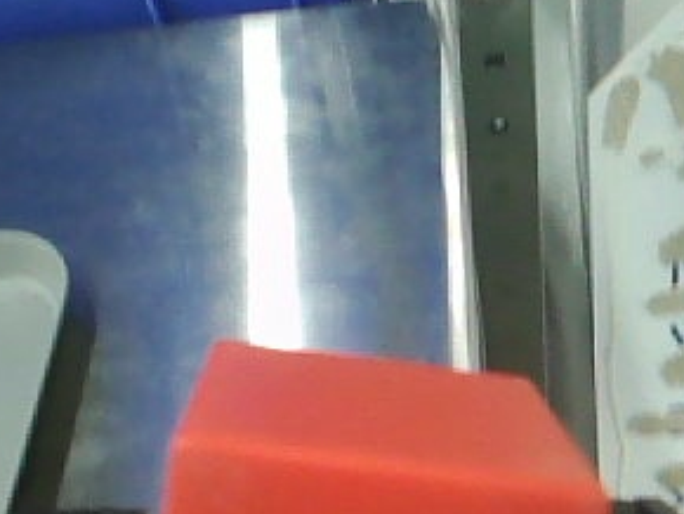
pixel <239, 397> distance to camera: 10.6 cm.
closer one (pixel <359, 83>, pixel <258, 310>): Pixel <258, 310>.
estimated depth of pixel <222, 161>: 46.4 cm.
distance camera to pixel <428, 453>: 9.9 cm.
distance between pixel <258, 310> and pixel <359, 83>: 12.9 cm.
